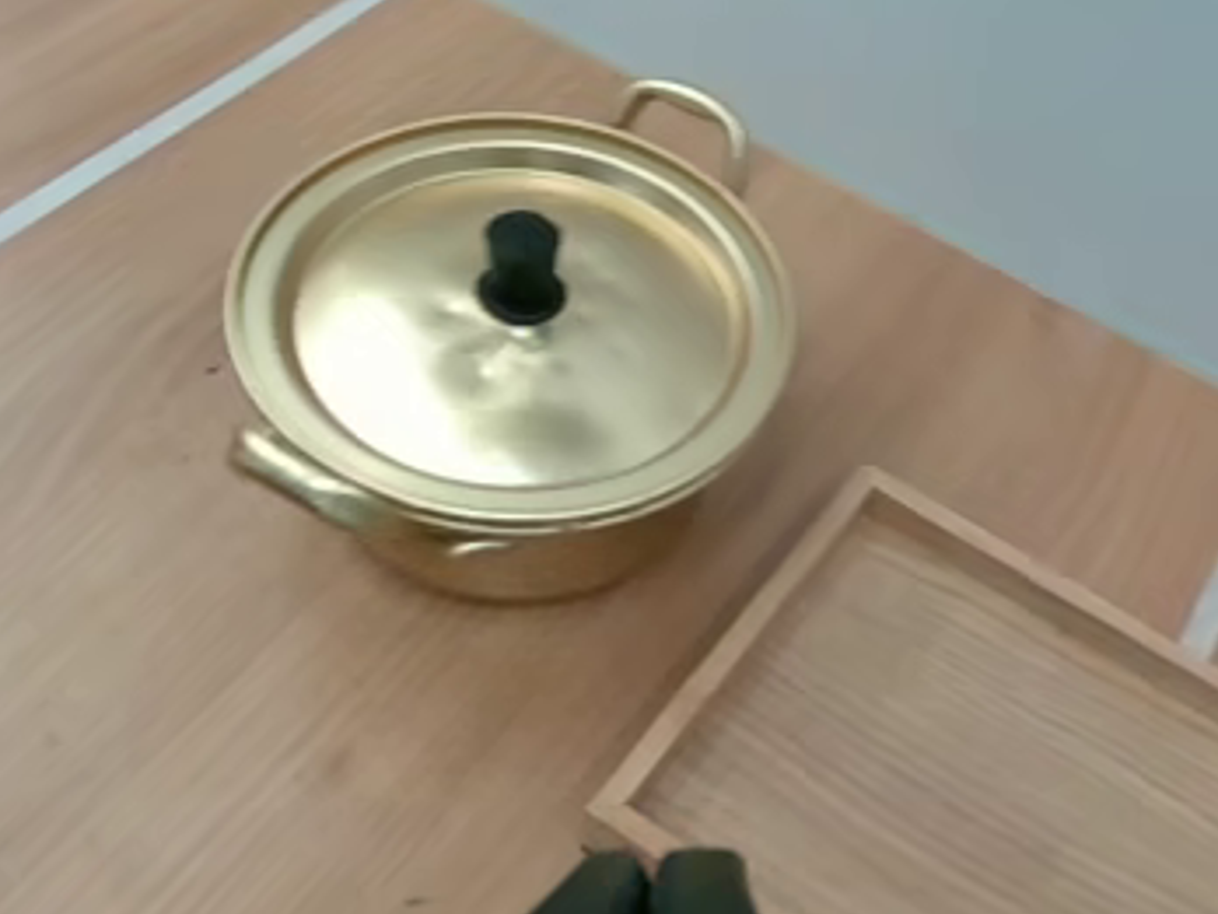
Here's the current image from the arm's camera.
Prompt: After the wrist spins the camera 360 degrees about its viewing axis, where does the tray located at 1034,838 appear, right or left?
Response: right

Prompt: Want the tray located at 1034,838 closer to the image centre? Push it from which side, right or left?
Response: right

